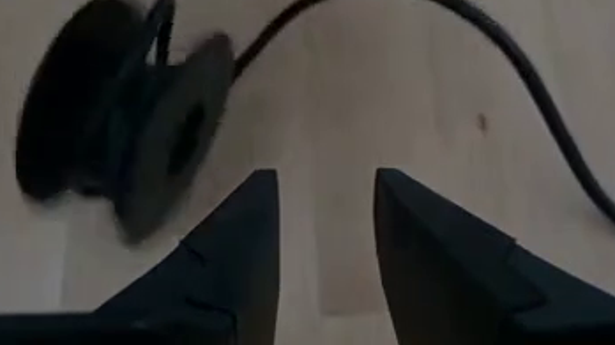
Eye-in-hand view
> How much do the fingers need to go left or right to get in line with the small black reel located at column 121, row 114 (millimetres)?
Left 52 mm
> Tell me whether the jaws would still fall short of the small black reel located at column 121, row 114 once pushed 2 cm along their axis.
Yep
